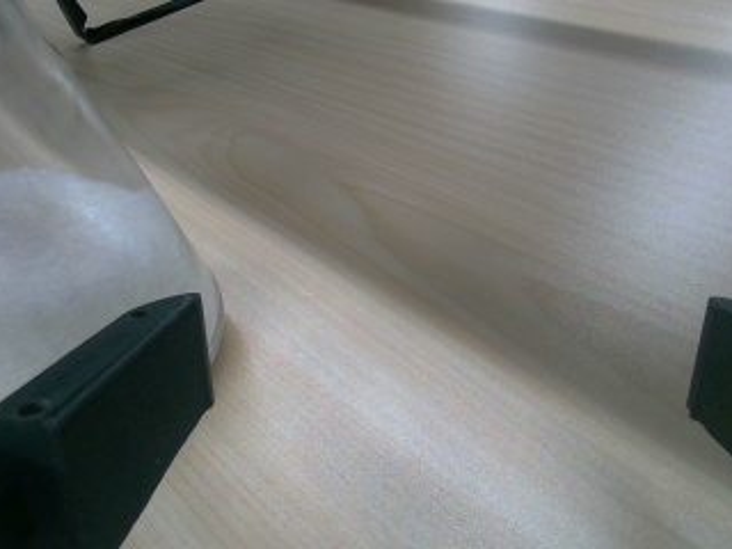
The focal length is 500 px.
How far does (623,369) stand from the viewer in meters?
0.150

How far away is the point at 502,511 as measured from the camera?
5.06 inches

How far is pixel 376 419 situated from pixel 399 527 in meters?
0.032

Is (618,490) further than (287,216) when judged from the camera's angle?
No

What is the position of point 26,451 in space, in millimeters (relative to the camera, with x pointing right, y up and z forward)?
(-37, -19, 56)

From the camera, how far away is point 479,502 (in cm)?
13.1

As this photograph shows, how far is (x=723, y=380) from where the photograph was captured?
0.252ft

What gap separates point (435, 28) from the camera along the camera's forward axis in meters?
0.351

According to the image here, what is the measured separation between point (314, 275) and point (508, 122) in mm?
136

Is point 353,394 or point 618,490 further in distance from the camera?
point 353,394

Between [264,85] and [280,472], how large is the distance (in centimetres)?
25.2

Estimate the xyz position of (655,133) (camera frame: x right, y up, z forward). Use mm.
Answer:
(141, 68, 231)

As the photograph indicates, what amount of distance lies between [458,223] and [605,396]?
3.58 inches

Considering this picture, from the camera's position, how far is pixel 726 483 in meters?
0.122

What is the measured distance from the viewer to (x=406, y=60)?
322 mm

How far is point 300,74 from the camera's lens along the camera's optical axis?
327 mm

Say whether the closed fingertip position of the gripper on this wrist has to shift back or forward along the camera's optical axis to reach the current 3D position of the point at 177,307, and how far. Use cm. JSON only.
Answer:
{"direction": "back", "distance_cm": 2.9}

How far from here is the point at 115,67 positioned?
0.373 metres

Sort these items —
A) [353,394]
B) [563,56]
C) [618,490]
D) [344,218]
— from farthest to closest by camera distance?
[563,56] > [344,218] > [353,394] > [618,490]

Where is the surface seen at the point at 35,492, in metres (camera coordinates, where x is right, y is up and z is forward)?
(-0.036, -0.024, 0.057)

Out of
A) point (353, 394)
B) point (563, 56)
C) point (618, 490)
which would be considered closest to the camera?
point (618, 490)

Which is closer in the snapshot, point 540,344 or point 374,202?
point 540,344

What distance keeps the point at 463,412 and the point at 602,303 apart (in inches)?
2.54

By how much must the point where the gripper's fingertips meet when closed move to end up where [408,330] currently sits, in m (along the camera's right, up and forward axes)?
(-0.002, -0.013, 0.061)

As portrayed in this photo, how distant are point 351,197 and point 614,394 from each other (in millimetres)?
136

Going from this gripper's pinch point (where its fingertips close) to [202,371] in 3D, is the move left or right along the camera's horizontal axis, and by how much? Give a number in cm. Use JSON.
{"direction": "left", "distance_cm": 4.5}

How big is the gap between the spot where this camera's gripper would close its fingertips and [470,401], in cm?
5.3
